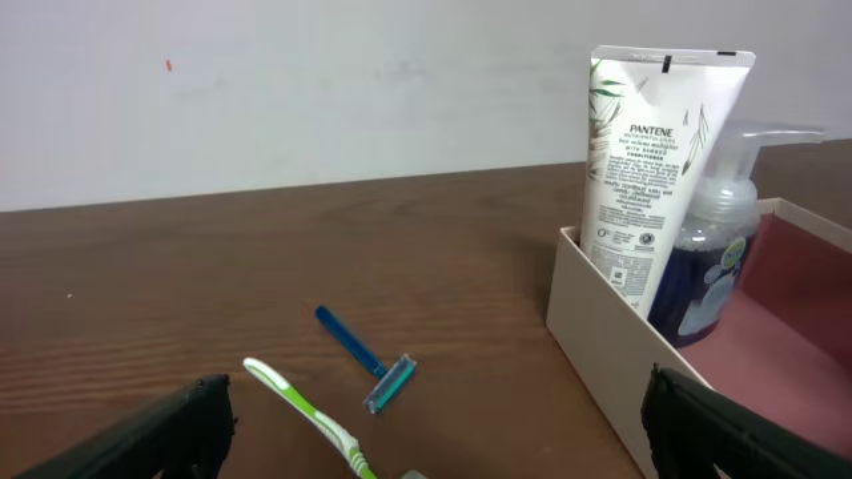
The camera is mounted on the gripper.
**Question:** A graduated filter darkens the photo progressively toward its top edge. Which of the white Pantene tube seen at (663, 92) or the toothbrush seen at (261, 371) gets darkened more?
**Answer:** The white Pantene tube

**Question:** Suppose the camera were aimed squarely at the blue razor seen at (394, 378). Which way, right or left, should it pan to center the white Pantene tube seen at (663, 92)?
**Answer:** Right

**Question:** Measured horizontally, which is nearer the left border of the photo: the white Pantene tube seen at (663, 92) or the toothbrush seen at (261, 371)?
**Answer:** The toothbrush

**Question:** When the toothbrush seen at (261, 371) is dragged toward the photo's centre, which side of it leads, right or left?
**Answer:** Right

